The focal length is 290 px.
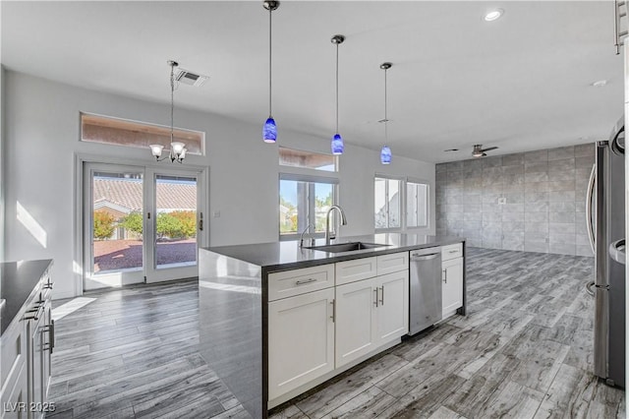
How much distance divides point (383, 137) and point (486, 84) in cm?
293

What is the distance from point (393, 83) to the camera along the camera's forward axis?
3.86 metres

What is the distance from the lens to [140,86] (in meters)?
3.96

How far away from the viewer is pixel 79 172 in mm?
4059

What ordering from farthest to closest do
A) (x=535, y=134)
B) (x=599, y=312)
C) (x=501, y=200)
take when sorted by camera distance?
(x=501, y=200) > (x=535, y=134) > (x=599, y=312)

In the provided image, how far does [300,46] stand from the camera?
2984mm

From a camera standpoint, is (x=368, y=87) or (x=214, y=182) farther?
(x=214, y=182)

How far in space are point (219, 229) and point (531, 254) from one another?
8087 mm

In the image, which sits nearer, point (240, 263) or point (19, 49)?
point (240, 263)

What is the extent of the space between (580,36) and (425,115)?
2470 mm

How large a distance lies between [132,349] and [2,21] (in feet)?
10.3

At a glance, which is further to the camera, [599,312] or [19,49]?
[19,49]

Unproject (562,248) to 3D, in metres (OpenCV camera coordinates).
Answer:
(6.63, 1.04, 7.77)

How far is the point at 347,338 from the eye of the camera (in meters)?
2.08

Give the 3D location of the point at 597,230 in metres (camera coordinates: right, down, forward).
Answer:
(2.02, 0.15, 2.08)

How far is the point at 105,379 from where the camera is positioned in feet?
6.89

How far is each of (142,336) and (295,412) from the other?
6.06ft

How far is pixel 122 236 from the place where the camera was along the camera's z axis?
14.8ft

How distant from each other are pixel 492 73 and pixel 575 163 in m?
6.13

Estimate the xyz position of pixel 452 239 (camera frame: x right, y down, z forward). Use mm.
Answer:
(1513, 329, 3188)

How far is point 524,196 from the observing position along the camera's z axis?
838cm

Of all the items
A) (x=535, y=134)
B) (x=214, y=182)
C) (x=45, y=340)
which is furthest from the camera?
(x=535, y=134)

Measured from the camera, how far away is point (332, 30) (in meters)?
2.72
